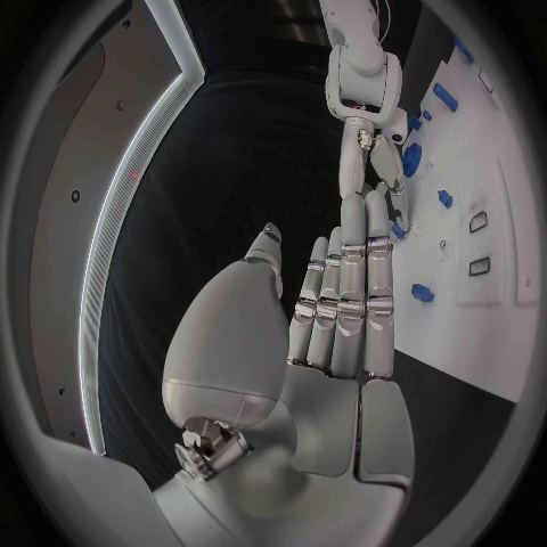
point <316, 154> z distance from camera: 63.2 cm
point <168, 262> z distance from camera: 67.0 cm
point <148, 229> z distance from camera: 72.6 cm
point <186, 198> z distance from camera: 70.5 cm
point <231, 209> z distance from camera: 65.7 cm
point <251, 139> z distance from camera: 69.4 cm
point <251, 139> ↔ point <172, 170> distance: 52.6 cm
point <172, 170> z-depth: 75.9 cm
